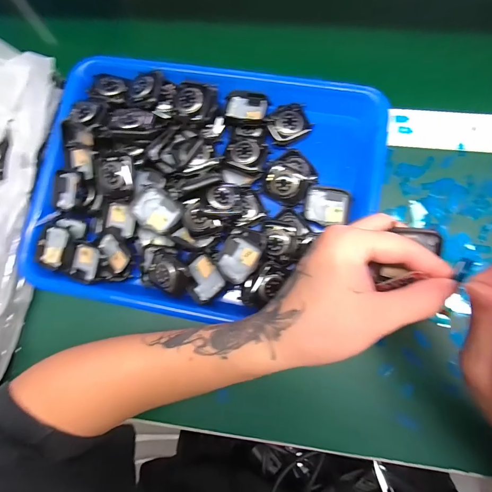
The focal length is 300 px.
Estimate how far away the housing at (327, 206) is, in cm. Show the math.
Edges: (303, 206), (349, 206)
Real size: about 4.5 cm
Size in the image = 349 - 303 = 46 px
Distance from the camera = focal length * real size / size in the image = 300 * 4.5 / 46 = 29.3 cm
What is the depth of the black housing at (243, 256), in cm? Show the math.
Edges: (254, 230), (228, 281)
Real size: about 5.5 cm
Size in the image = sqrt((254 - 228)^2 + (281 - 230)^2) = 57 px
Distance from the camera = focal length * real size / size in the image = 300 * 5.5 / 57 = 28.9 cm
